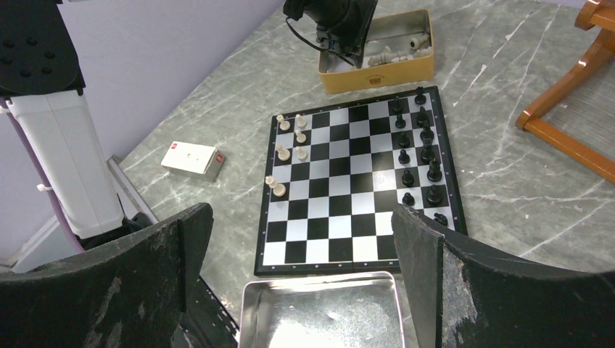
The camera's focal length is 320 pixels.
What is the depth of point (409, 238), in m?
0.12
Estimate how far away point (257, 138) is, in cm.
58.0
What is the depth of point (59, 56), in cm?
25.8
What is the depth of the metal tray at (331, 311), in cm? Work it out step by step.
Actual size: about 19.7 cm
Opposite edges: (241, 309), (399, 309)
Size in the image = 399 - 241 = 158 px
Depth = focal length * actual size / size in the image = 320 * 19.7 / 158 = 39.9 cm
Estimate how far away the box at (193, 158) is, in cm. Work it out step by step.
Actual size: about 5.9 cm
Opposite edges: (190, 176), (196, 144)
Size in the image = sqrt((196 - 190)^2 + (176 - 144)^2) = 33 px
Depth = focal length * actual size / size in the image = 320 * 5.9 / 33 = 57.2 cm
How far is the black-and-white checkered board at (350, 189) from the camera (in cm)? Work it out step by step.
Actual size: about 28.2 cm
Opposite edges: (261, 206), (454, 171)
Size in the image = sqrt((454 - 261)^2 + (206 - 171)^2) = 196 px
Depth = focal length * actual size / size in the image = 320 * 28.2 / 196 = 46.0 cm
